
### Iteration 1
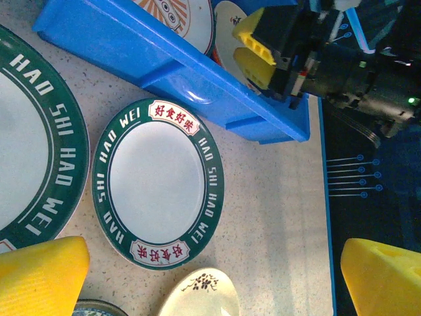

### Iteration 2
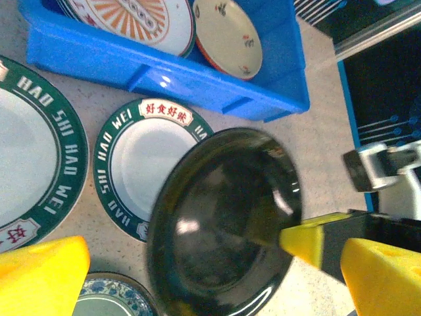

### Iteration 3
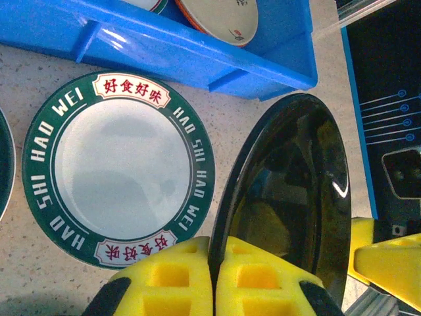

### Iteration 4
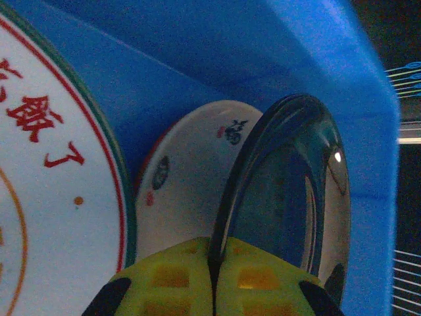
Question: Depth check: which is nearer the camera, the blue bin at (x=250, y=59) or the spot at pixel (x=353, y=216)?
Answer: the blue bin at (x=250, y=59)

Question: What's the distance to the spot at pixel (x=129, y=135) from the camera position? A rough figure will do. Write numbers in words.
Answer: one hundred thirty-five millimetres

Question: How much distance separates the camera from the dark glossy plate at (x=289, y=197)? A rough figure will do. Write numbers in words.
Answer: one hundred fifty-two millimetres

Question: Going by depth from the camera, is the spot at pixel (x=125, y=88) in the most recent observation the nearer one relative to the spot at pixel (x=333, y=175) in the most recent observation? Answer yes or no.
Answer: yes

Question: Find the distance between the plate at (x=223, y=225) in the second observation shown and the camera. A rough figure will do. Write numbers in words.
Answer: two hundred six millimetres

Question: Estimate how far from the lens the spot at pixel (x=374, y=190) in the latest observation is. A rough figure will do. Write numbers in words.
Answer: one hundred eighty-four millimetres

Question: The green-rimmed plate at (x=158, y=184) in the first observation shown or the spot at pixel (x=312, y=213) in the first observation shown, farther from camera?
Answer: the spot at pixel (x=312, y=213) in the first observation shown

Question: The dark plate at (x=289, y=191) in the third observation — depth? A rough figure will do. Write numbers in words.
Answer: one hundred fifty-eight millimetres

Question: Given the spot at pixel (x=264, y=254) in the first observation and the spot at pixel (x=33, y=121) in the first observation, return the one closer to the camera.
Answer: the spot at pixel (x=33, y=121) in the first observation

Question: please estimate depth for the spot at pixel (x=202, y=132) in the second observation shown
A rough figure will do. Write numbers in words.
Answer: three hundred fifty-nine millimetres

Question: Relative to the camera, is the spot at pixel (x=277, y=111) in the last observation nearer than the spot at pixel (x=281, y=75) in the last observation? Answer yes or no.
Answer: yes

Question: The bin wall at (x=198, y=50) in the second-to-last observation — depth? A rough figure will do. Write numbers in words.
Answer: two hundred one millimetres

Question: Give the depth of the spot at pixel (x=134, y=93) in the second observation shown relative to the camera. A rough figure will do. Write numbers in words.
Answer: three hundred twenty millimetres

